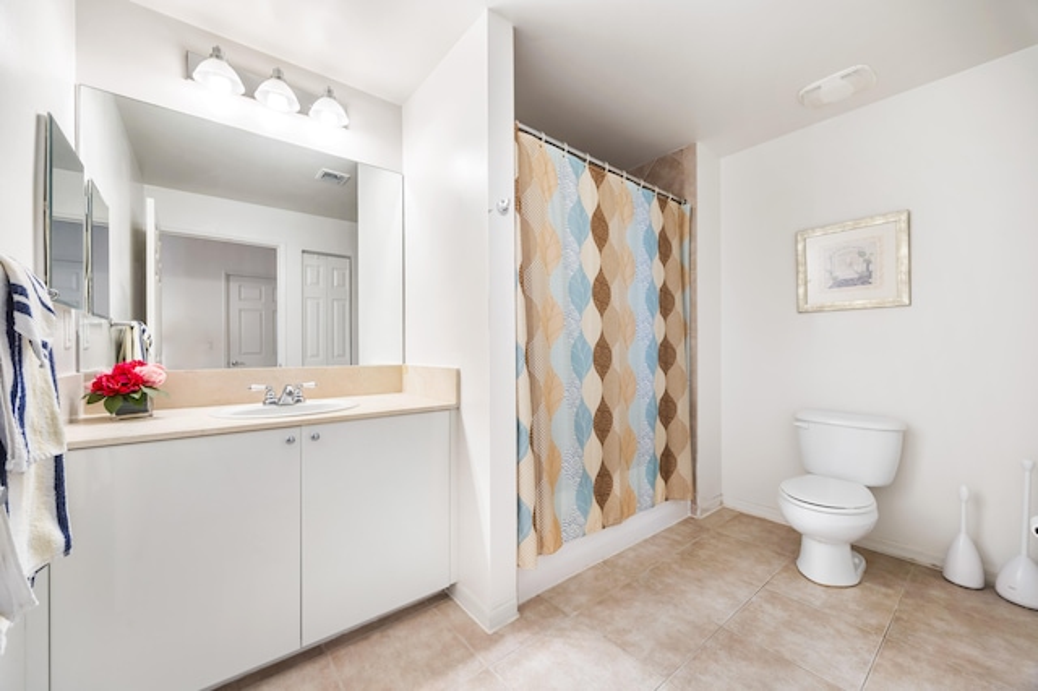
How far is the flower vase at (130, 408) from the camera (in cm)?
136.6
